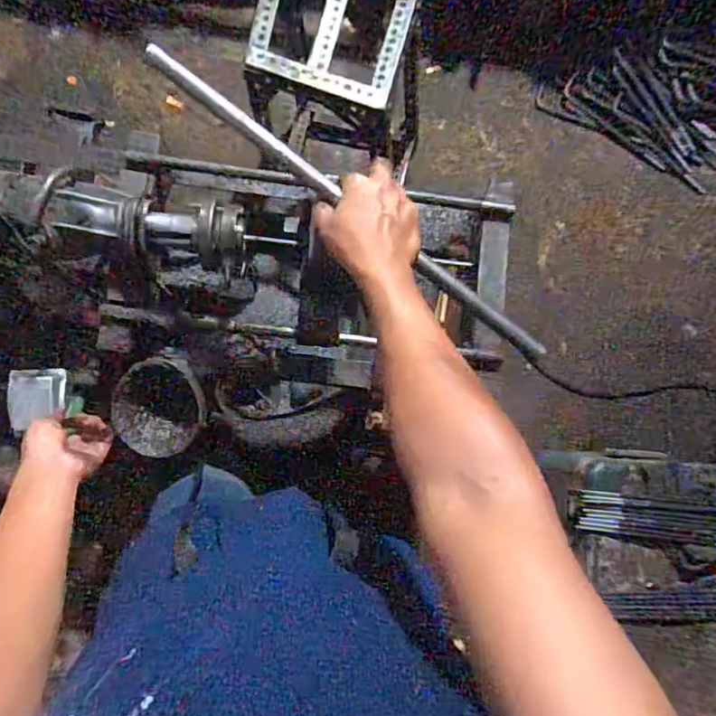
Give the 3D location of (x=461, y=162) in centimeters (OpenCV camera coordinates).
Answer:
(30.2, -57.4, 165.0)

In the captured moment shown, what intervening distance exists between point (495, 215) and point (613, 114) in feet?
3.617

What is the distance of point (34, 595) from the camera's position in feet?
1.419

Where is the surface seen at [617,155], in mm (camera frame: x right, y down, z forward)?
(757, -589, 1656)

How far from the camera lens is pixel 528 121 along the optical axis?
1593mm

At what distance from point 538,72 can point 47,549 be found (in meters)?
1.615

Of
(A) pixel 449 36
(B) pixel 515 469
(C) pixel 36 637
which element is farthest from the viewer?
(A) pixel 449 36

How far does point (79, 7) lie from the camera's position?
1457mm

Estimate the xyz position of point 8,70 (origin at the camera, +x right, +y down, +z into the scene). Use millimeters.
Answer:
(-934, -769, 1461)

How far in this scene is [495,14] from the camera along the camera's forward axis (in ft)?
4.799

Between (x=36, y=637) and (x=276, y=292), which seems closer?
(x=36, y=637)

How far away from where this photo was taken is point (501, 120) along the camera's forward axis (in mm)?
1582

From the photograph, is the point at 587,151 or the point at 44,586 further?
the point at 587,151

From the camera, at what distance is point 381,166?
1.774ft

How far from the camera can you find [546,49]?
150.3 centimetres

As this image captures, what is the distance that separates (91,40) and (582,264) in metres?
1.470

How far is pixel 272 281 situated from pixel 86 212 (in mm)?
240

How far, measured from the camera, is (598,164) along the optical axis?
166.5 centimetres

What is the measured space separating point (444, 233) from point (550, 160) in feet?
3.298

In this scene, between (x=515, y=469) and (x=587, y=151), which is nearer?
(x=515, y=469)

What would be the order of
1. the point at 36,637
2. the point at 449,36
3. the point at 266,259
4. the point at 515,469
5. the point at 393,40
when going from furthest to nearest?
the point at 449,36 → the point at 393,40 → the point at 266,259 → the point at 36,637 → the point at 515,469

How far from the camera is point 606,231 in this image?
1.639 metres

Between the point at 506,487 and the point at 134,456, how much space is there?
555mm
